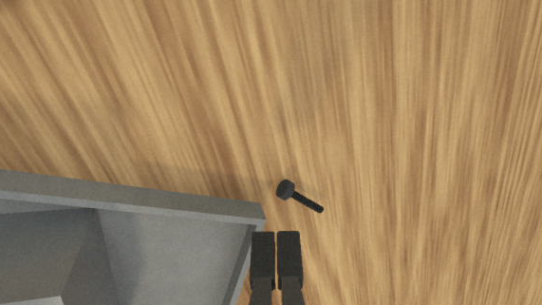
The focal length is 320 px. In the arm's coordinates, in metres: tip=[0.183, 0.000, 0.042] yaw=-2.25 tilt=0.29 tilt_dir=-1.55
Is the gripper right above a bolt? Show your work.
Bolt: at (288, 192)
Spot straight below the gripper: (257, 186)
Error right in the picture ≈ 0.013 m
Error up in the picture ≈ 0.000 m
Picture right, in the arm's axes = (cos(yaw), sin(yaw)) = (cos(-2.25), sin(-2.25)) = (-0.628, -0.778)
Picture up, in the arm's axes = (-sin(yaw), cos(yaw)) = (0.778, -0.628)
Move = error right * picture right + error up * picture up = 0.013 * (-0.628, -0.778) + 0.000 * (0.778, -0.628) = (-0.008, -0.010) m
New position = tip + move = (0.183, 0.000) + (-0.008, -0.010) = (0.175, -0.010) m
Distance to move = sqrt((-0.008)^2 + (-0.010)^2) = 0.013 m
Lined up (within 0.02 m)? 0.013 < 0.02, so yes
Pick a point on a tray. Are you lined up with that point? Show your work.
Tray: at (150, 252)
Spot straight below the gripper: (257, 186)
Error right in the picture ≈ -0.053 m
Error up in the picture ≈ -0.026 m
Picture right, in the arm's axes = (cos(yaw), sin(yaw)) = (cos(-2.25), sin(-2.25)) = (-0.628, -0.778)
Picture up, in the arm's axes = (-sin(yaw), cos(yaw)) = (0.778, -0.628)
Move = error right * picture right + error up * picture up = -0.053 * (-0.628, -0.778) + (-0.026) * (0.778, -0.628) = (0.013, 0.058) m
New position = tip + move = (0.183, 0.000) + (0.013, 0.058) = (0.196, 0.058) m
Distance to move = sqrt(0.013^2 + 0.058^2) = 0.059 m
Lined up (within 0.02 m)? 0.059 >= 0.02, so no
